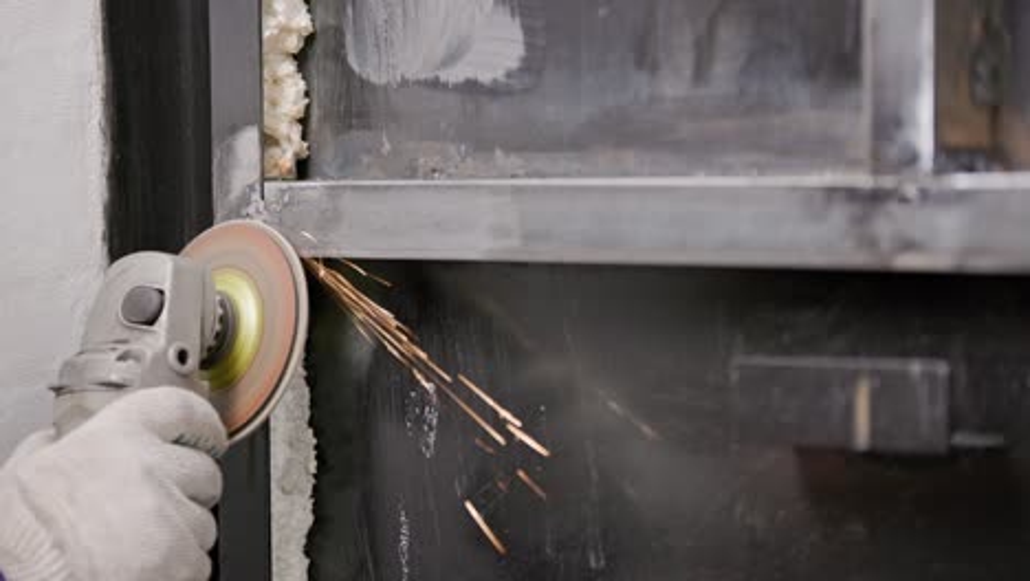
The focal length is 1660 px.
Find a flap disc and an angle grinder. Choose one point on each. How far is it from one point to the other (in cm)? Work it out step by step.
Flap disc: pixel (251, 320), depth ~ 95.4 cm
Angle grinder: pixel (194, 329), depth ~ 91.2 cm
Gap in the image plane ~ 2.5 cm
Depth gap = 95.4 - 91.2 = 4.2 cm
Straight-line distance = sqrt(gap in the image plane**2 + depth gap**2) = sqrt(2.5**2 + 4.2**2) = 4.9 cm
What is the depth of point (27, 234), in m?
1.005
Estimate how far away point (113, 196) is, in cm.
101.6
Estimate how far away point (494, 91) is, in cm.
92.5
